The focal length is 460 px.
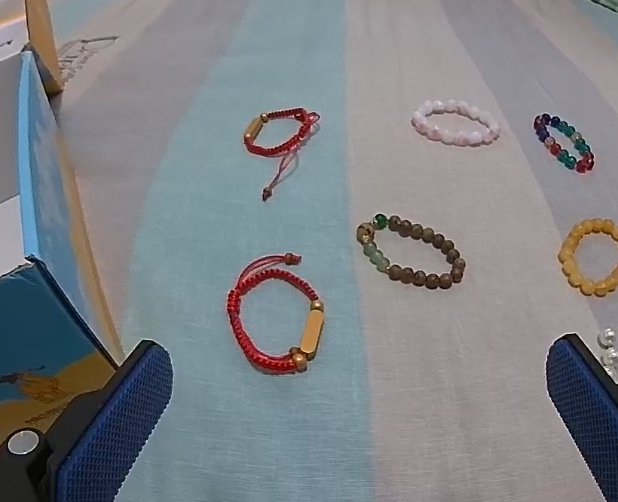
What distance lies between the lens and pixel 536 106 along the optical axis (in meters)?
0.405

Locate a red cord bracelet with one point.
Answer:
(276, 316)

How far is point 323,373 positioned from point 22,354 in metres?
0.151

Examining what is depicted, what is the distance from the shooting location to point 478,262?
28.3cm

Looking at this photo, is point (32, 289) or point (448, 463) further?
point (448, 463)

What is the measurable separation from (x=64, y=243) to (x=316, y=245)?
15.5 centimetres

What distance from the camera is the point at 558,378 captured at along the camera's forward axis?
0.100 meters

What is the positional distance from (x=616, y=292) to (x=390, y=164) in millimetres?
192

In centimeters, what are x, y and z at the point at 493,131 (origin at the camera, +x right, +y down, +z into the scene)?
(15.4, -10.0, 35.9)

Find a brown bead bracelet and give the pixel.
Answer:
[412,251]

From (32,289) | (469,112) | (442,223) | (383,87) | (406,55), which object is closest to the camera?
(32,289)

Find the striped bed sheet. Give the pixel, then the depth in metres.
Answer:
(302, 24), 0.559 metres

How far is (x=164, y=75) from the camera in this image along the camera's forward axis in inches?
18.74

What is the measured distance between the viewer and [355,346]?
9.89 inches

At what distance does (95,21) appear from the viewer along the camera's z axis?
644 mm

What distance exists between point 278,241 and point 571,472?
0.224 m

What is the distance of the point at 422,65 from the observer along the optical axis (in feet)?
1.534

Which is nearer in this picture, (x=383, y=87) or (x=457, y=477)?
(x=457, y=477)

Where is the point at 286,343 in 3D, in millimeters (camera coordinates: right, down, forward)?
(-13, 51, 255)

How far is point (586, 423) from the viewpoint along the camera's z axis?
82 mm
